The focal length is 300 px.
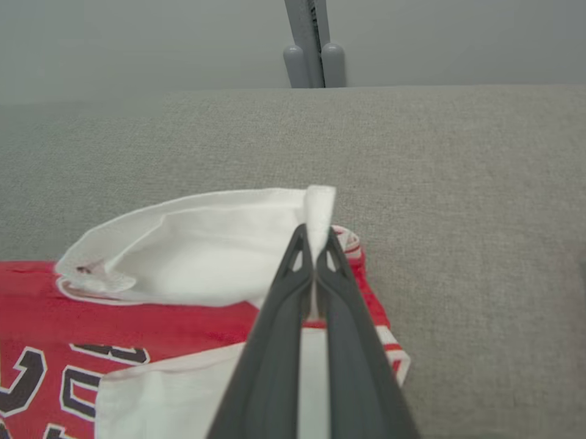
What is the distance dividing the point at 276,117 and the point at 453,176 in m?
0.156

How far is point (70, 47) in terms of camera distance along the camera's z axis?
0.626 metres

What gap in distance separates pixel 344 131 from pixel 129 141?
201 mm

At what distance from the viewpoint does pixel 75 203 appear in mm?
256

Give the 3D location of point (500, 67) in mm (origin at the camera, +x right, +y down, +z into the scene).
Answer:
(333, -245, 445)

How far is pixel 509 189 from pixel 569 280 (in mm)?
64

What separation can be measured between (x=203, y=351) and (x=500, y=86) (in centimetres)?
30.3

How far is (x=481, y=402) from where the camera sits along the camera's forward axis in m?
0.135

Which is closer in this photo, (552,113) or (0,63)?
(552,113)

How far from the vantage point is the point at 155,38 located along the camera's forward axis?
56.0cm

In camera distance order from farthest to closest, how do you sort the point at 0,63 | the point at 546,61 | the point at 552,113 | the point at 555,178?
1. the point at 0,63
2. the point at 546,61
3. the point at 552,113
4. the point at 555,178

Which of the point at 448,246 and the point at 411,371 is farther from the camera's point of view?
the point at 448,246

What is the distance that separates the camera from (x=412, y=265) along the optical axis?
0.172 meters

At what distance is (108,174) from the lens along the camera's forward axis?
26.6 centimetres

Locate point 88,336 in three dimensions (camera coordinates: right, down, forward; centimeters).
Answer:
(-12.4, 7.2, 18.8)

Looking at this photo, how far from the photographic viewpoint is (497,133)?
0.210 m

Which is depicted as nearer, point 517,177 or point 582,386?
point 582,386

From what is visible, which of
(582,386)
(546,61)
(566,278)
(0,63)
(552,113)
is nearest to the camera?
(582,386)

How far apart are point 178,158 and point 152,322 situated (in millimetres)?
138

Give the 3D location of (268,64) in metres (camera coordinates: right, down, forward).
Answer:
(-0.046, -0.290, 0.555)

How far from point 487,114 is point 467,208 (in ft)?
0.318

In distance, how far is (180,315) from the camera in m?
0.172

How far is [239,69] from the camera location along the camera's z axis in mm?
580
